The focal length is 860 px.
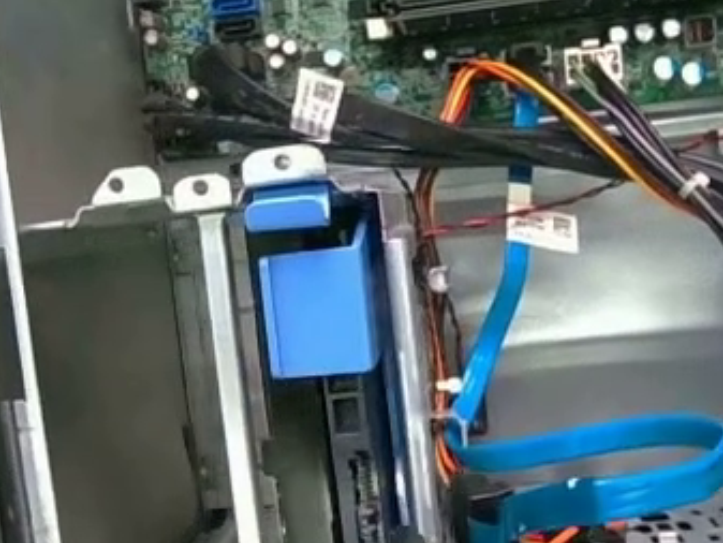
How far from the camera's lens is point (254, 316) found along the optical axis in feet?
0.64

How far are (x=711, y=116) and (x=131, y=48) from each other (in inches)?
8.28

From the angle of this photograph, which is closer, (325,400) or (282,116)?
(325,400)

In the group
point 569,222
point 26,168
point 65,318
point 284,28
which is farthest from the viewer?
point 284,28

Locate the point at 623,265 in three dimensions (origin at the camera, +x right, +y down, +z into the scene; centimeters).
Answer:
(10.1, -0.3, 32.7)

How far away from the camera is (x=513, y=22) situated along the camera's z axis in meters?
0.30

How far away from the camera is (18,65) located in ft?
0.71

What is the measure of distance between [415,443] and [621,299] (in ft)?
0.55

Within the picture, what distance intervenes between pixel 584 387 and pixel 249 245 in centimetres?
19.3

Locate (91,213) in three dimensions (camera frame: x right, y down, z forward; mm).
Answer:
(-59, -13, 187)

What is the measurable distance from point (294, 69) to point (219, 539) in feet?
0.56

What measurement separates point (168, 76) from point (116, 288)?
0.291 ft

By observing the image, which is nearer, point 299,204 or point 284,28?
point 299,204

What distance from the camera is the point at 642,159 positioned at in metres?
0.25

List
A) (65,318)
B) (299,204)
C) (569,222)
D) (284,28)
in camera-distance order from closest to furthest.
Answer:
(299,204) < (65,318) < (569,222) < (284,28)

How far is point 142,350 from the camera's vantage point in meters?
0.30

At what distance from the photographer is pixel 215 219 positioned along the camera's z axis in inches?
7.20

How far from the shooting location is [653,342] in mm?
328

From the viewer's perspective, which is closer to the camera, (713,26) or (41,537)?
(41,537)

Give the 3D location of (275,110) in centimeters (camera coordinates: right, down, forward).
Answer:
(-2.6, -4.8, 25.5)

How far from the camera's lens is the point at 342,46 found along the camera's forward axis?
1.030ft

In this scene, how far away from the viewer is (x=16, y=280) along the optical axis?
0.17 metres
